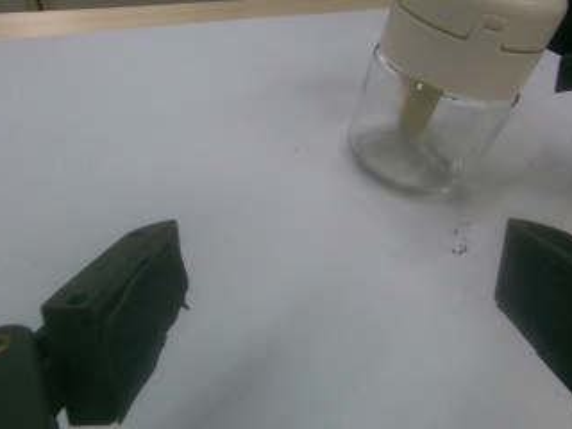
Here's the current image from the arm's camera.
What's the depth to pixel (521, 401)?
15.6 cm.
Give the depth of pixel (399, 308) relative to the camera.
17.9 cm.
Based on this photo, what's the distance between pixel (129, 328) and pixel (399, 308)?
13.8 cm.
